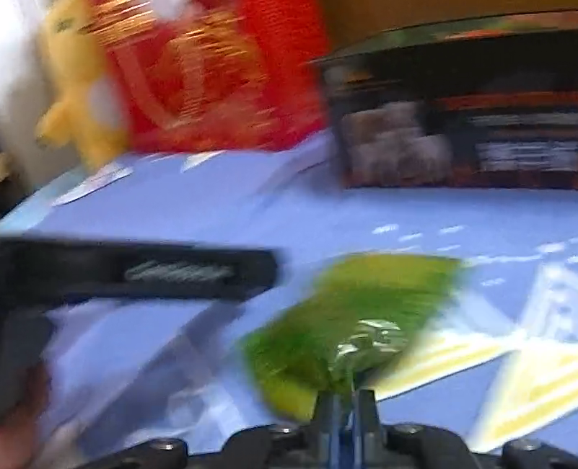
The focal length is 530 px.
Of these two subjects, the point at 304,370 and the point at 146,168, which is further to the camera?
the point at 146,168

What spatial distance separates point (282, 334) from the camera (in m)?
0.177

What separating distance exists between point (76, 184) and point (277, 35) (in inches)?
11.01

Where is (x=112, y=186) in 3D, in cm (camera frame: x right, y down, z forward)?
(-17.1, -4.8, 49.8)

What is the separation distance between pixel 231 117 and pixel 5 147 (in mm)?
444

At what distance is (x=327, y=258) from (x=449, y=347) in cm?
9.0

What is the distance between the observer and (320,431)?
101 mm

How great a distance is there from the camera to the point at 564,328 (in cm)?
16.1

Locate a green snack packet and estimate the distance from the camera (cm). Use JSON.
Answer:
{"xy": [348, 318], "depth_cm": 17.6}

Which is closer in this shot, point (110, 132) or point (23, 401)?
point (23, 401)

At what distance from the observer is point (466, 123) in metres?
0.264

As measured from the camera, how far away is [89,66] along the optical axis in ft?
1.780

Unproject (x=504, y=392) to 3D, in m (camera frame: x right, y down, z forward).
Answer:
(0.065, 0.048, 0.148)

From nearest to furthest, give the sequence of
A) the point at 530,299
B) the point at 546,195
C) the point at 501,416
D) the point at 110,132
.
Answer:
the point at 501,416, the point at 530,299, the point at 546,195, the point at 110,132

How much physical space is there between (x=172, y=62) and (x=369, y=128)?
25.0 cm

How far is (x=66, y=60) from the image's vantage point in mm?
541

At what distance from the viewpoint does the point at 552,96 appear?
0.230 m

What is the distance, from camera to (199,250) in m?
0.175
